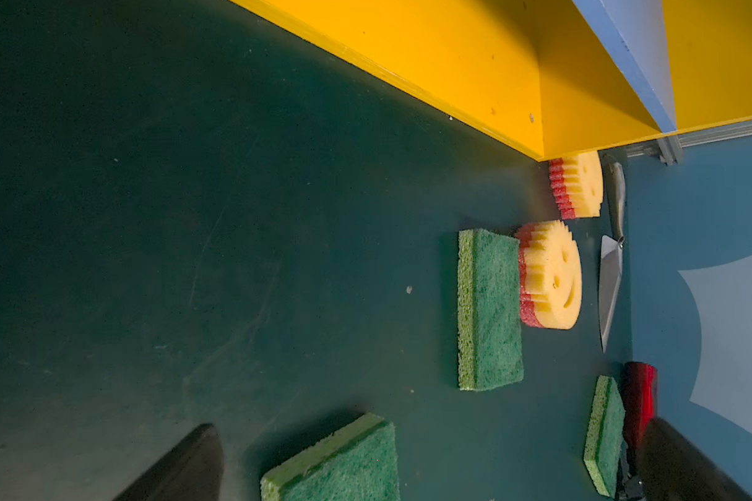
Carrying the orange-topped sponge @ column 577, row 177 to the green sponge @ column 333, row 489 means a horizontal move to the left in the frame.
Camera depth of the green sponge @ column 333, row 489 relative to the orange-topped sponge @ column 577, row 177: closer.
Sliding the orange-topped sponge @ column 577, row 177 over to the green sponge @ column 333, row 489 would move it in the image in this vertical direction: down.
